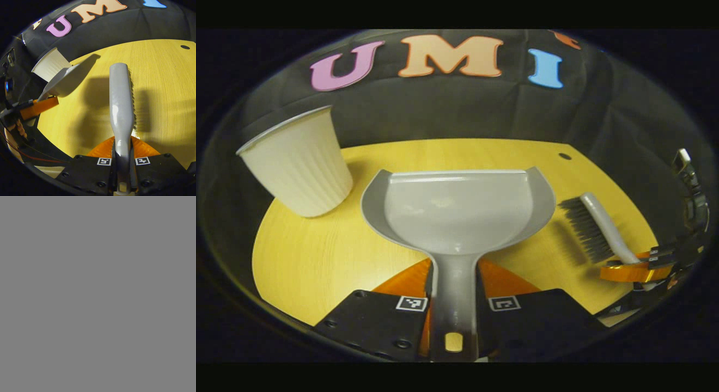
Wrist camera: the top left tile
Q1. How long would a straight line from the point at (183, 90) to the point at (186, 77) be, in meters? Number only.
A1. 0.056

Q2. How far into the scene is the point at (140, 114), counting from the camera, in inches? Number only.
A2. 6.7

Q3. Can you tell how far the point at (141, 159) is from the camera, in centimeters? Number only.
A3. 5.8

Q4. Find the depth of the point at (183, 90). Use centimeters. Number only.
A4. 13.1

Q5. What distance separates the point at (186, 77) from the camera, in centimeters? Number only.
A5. 13.5

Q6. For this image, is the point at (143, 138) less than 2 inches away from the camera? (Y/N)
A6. N

